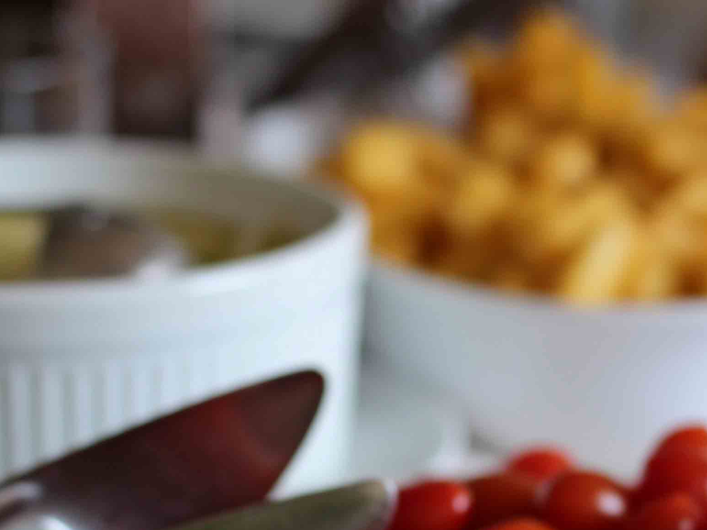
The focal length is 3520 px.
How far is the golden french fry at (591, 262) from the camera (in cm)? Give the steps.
Endpoints: (616, 220), (582, 305)
Physical span ≈ 2.5 cm
Apparent span = sqrt((616 - 582)^2 + (305 - 220)^2) = 92 px
Depth = focal length * physical span / apparent span = 3520 * 2.5 / 92 = 95.7 cm
